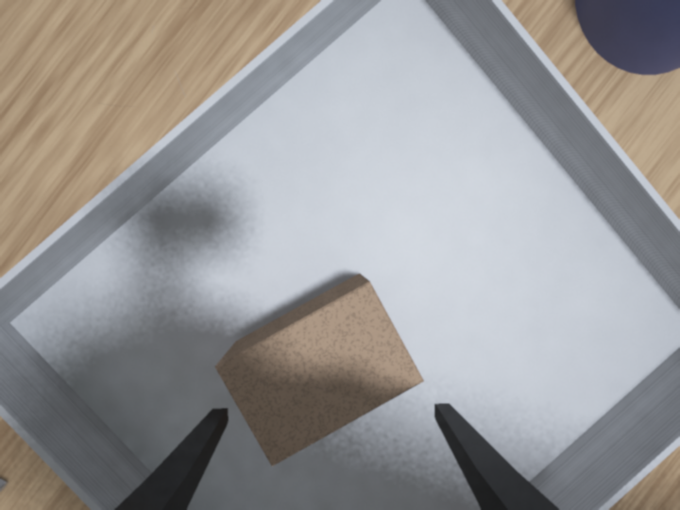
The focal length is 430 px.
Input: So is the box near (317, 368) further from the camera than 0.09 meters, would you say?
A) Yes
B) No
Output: A)
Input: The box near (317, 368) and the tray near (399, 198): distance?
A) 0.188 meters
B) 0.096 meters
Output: B)
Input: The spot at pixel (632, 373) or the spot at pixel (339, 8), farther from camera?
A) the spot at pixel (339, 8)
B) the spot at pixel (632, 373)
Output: B)
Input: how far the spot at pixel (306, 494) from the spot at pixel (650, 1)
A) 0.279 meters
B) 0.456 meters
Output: A)
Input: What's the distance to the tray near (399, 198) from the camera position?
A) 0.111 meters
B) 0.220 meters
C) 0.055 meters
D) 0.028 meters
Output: B)
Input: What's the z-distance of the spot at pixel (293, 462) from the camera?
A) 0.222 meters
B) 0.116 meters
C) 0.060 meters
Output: A)
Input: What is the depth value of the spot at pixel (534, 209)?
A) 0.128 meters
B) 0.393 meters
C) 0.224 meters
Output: C)
